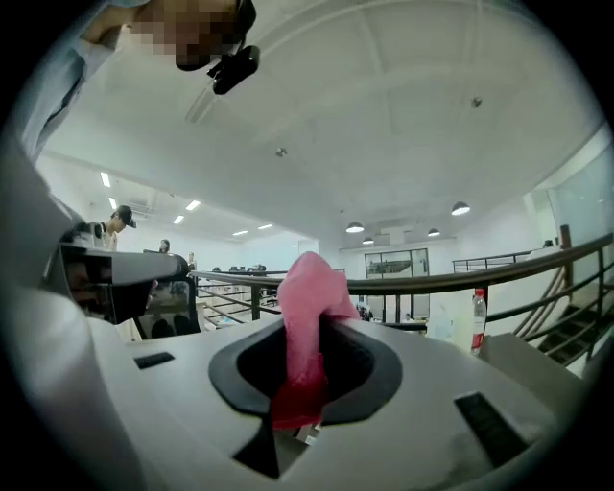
From the camera, how far is pixel (298,197)?
13.5 ft
What's the depth of pixel (411,171) in this frame?
10.2 ft
From where this photo was taken, how far away is pixel (325,109)?
6.3 ft
Tell me which of pixel (328,175) and pixel (233,118) is more distant from the lens.
pixel (328,175)
how far away is pixel (263,124) from the camera in this shot
7.0 ft
Estimate depth: pixel (305,133).
7.9 ft
Not the pixel distance, the real one: how far is pixel (325,109) from pixel (233,118)?
5.3 ft
